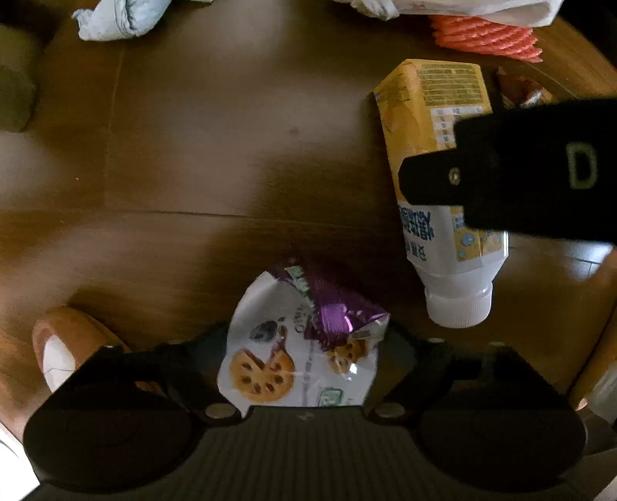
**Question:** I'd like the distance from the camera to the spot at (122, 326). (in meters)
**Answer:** 0.176 meters.

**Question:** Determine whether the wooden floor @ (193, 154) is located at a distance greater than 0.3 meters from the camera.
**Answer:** no

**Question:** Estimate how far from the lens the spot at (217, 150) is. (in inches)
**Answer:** Somewhere near 5.7 inches.

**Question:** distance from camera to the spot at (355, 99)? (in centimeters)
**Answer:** Around 14.0 centimeters.

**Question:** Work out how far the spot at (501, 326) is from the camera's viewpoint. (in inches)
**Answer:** About 7.5 inches.

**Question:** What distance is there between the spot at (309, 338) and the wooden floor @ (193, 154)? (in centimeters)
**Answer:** Just about 11.8 centimeters.

